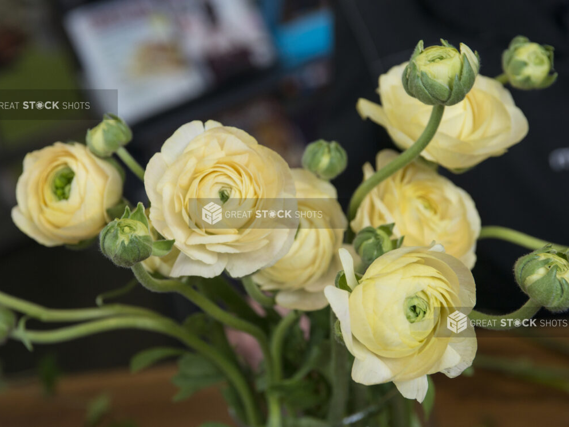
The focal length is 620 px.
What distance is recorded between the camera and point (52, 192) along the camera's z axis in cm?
25

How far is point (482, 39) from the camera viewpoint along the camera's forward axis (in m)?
0.66

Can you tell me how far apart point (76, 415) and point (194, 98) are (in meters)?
0.59

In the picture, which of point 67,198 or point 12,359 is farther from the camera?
point 12,359

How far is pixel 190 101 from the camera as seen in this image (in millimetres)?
998

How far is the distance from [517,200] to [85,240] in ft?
1.73

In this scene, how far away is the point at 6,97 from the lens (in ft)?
1.02

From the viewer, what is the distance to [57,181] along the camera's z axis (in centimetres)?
25

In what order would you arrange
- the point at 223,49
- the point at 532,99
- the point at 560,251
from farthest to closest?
1. the point at 223,49
2. the point at 532,99
3. the point at 560,251

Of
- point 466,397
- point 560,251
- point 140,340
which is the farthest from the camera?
point 140,340

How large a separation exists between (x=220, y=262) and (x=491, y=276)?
38 cm

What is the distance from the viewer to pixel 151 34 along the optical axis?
99 cm

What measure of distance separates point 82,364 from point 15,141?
55 cm

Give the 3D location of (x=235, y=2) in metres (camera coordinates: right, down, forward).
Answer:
(-0.08, -0.35, 1.03)

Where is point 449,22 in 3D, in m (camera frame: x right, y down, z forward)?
(0.19, -0.21, 0.70)

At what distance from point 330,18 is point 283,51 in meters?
0.10

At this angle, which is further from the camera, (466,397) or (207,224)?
(466,397)

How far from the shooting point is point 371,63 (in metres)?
0.72

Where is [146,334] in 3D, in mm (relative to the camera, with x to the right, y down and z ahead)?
(-299, 262, 1330)

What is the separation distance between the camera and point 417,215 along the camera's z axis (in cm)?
25

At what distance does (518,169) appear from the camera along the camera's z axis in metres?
0.65

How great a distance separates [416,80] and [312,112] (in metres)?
1.06
